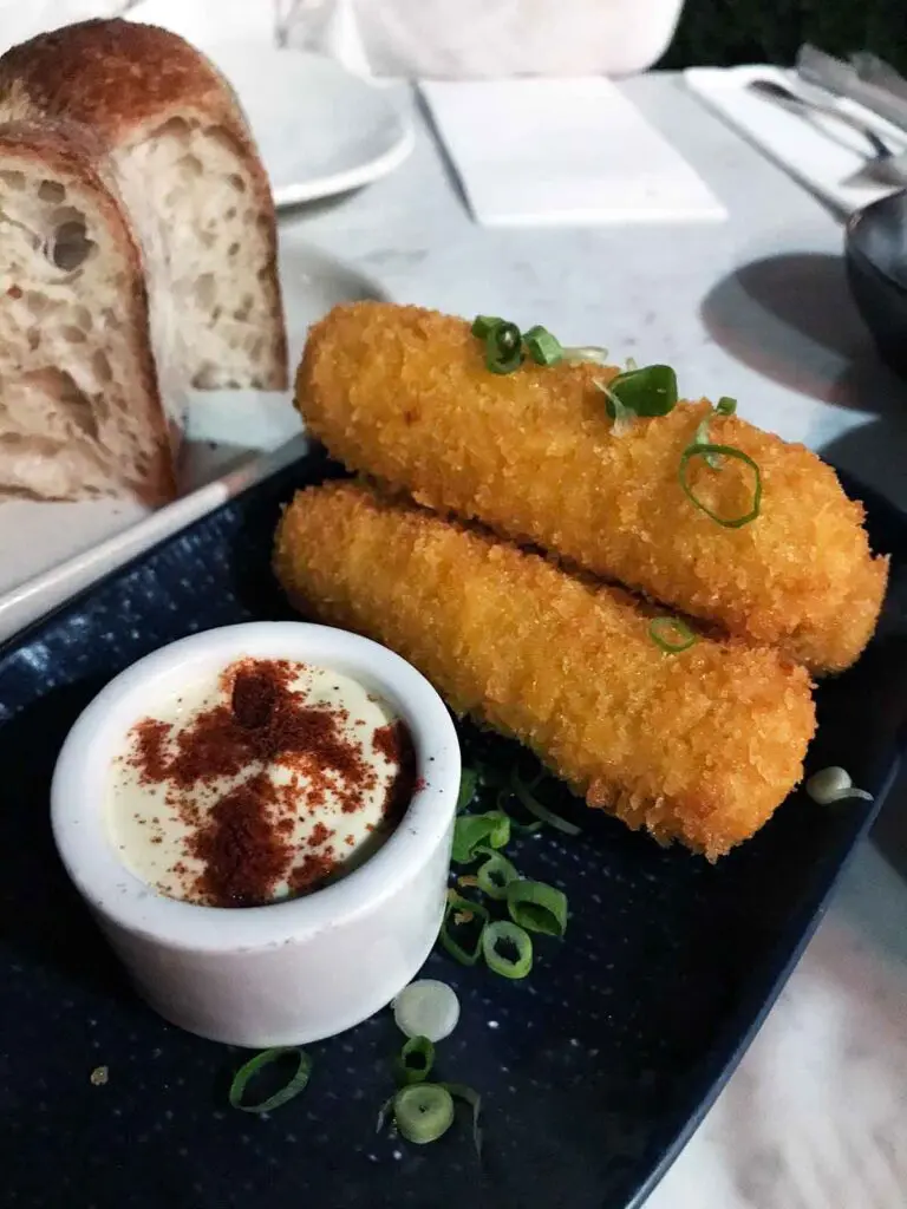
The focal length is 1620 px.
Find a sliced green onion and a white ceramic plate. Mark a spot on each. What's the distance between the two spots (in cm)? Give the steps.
Sliced green onion: at (725, 453), depth ≈ 31.3 cm
White ceramic plate: at (315, 119), depth ≈ 48.9 cm
Gap in the image plane ≈ 15.0 cm
Depth gap = 48.9 - 31.3 = 17.6 cm
Distance = √(gap in the image plane² + depth gap²) = √(15.0² + 17.6²) = 23.1 cm
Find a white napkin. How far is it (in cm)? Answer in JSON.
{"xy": [562, 154], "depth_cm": 51.8}
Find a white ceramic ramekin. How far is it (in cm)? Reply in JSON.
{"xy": [291, 938], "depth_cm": 27.1}
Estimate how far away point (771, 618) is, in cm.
31.1
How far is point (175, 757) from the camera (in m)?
0.291
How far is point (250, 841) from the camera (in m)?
0.280
